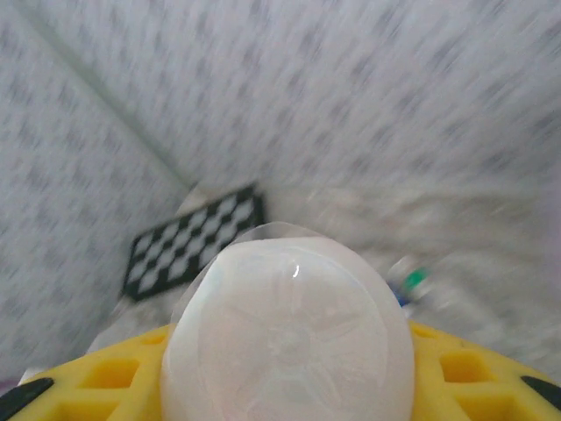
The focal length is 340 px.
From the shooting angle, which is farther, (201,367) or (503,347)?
(503,347)

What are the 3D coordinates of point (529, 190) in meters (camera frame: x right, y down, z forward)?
(0.388, -0.031, 0.530)

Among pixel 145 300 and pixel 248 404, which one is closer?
pixel 248 404

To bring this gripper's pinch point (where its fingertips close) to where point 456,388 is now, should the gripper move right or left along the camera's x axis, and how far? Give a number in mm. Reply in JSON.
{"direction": "right", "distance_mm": 29}

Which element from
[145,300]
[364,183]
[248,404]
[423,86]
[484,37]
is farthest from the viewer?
[145,300]

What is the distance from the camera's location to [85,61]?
746mm

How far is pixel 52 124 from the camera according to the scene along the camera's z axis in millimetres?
724

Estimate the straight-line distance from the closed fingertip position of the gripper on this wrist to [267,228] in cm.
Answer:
63.8

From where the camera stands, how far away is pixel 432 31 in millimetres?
426

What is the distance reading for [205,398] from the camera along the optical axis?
0.061 m

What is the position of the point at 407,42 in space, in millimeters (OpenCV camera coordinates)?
(166, -223, 449)

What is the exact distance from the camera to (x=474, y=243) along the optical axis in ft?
1.688

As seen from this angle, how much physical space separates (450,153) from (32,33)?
83.6cm

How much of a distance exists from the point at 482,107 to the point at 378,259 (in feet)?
0.899

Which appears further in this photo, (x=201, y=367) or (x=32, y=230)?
(x=32, y=230)

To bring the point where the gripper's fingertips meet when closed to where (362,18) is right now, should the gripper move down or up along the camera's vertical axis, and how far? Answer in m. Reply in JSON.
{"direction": "up", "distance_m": 0.288}

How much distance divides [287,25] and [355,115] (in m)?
0.180

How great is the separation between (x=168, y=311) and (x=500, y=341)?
58.8 centimetres

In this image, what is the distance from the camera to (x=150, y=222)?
931 millimetres

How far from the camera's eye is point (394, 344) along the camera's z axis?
0.223 feet

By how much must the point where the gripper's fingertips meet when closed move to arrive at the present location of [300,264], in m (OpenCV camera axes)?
(0.003, -0.023, -0.017)

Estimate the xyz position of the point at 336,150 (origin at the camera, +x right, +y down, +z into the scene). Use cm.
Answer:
(10.6, -11.8, 66.9)

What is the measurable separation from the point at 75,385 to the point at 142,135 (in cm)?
90.8

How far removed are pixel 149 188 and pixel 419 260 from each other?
2.320 feet

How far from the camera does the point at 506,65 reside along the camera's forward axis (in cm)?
42.5

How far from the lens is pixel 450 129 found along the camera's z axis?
53.1cm

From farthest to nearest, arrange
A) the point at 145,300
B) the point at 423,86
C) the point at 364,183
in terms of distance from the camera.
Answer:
the point at 145,300
the point at 364,183
the point at 423,86
